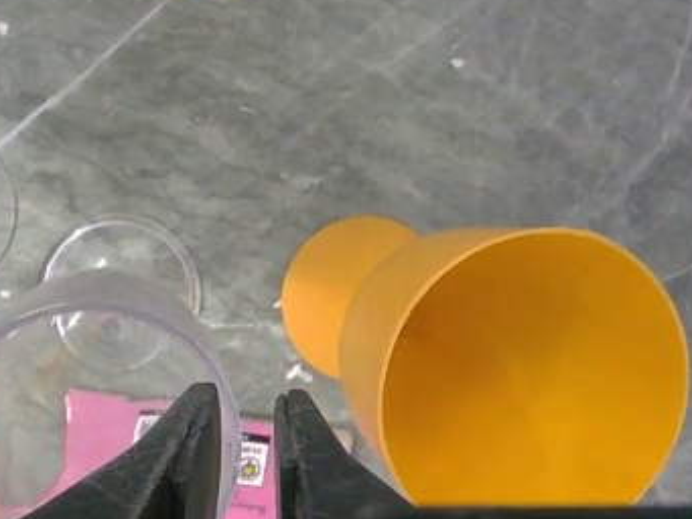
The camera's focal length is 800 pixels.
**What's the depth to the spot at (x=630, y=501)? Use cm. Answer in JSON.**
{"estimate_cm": 20.9}

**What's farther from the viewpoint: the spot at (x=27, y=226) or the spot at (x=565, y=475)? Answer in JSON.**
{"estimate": "spot at (x=27, y=226)"}

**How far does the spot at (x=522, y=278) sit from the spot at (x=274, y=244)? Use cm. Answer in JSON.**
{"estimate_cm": 13.3}

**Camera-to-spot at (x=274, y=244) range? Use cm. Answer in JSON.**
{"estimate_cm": 34.8}

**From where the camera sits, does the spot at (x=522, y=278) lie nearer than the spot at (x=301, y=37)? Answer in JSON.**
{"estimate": true}

